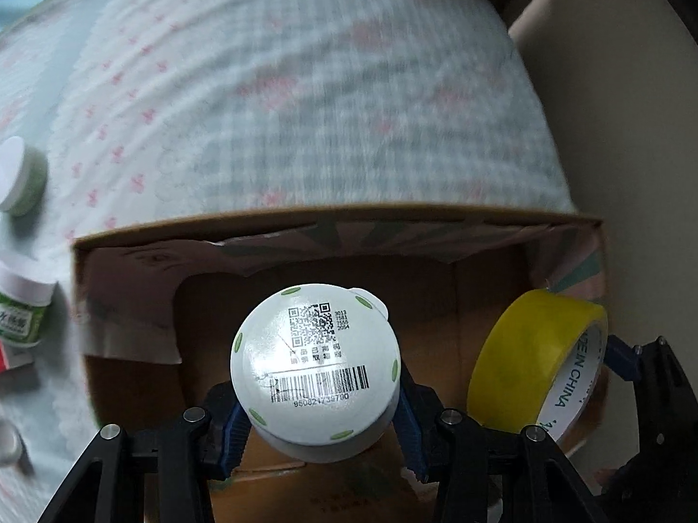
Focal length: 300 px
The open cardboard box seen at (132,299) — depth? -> Approx. 12.8cm.
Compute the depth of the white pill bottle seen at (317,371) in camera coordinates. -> Approx. 8.0cm.
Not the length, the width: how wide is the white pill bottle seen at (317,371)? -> Approx. 5.1cm.
